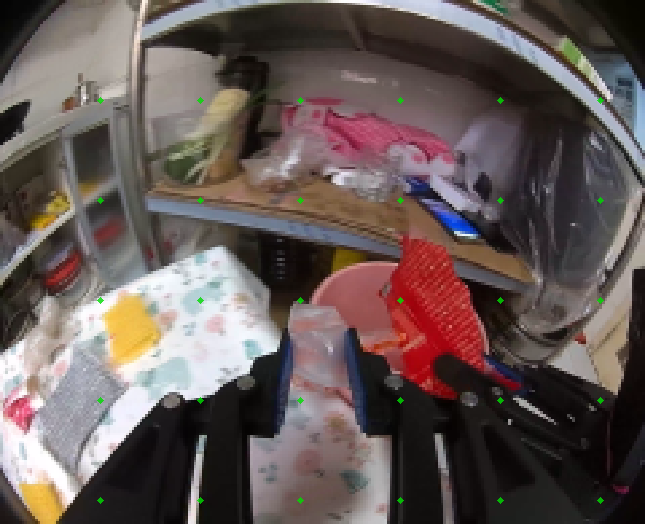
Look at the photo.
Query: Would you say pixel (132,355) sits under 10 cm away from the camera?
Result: No.
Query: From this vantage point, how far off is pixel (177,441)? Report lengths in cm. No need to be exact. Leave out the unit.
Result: 5
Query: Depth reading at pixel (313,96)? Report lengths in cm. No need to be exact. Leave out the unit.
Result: 56
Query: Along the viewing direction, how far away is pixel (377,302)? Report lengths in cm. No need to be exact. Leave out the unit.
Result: 36
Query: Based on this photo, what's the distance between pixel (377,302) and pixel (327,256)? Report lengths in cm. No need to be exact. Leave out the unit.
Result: 38
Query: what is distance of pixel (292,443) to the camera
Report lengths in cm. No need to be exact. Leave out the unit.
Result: 17
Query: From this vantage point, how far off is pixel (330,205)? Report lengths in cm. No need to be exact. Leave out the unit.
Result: 40
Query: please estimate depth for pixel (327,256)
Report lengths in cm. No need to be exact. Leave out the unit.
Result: 73
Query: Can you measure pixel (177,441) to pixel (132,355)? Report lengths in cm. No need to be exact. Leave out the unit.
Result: 21
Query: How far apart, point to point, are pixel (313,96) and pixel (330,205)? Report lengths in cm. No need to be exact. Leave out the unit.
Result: 41
